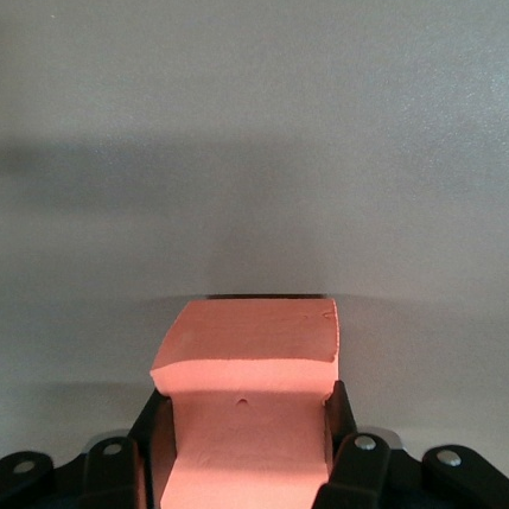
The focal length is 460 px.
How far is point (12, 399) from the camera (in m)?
0.226
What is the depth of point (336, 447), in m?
0.120
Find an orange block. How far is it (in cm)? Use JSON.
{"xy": [247, 367], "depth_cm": 13.9}
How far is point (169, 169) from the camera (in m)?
0.194
